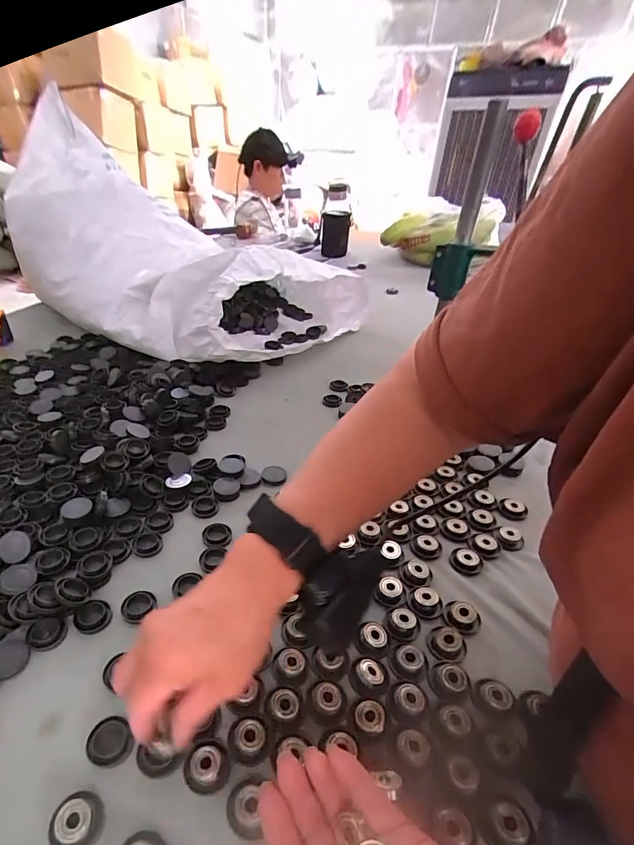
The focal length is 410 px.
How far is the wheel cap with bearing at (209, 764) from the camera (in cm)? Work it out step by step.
Edges: (206, 740), (206, 795)
Physical size ≈ 3.9 cm
Apparent size = 795 − 740 = 55 px
Depth = focal length × physical size ÷ apparent size = 410 × 3.9 ÷ 55 = 29.1 cm
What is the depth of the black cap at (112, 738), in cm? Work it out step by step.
Edges: (110, 716), (110, 767)
Physical size ≈ 3.7 cm
Apparent size = 767 − 716 = 51 px
Depth = focal length × physical size ÷ apparent size = 410 × 3.7 ÷ 51 = 29.7 cm
